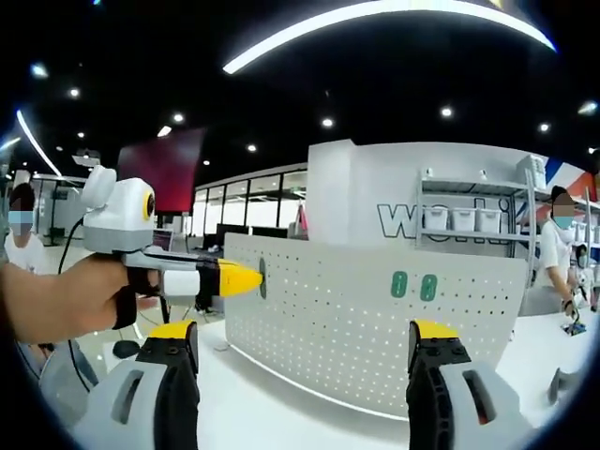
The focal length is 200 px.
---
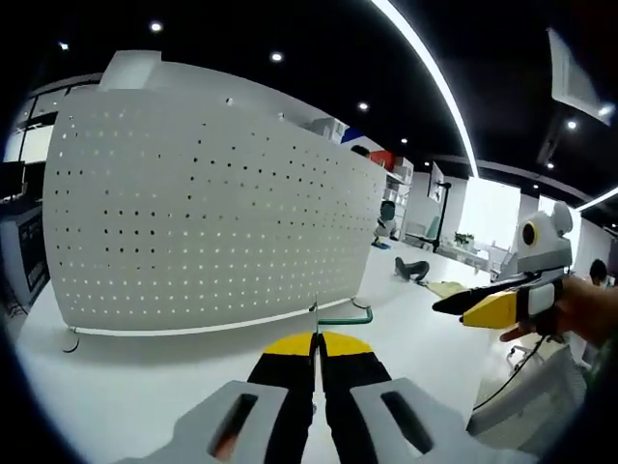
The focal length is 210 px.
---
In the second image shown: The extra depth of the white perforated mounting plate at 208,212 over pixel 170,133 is 7 cm.
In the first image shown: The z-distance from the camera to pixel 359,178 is 278 cm.
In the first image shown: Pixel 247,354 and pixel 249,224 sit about 435 cm from each other.
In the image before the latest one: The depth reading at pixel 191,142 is 62 cm.
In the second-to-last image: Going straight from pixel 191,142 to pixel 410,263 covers 79 cm.
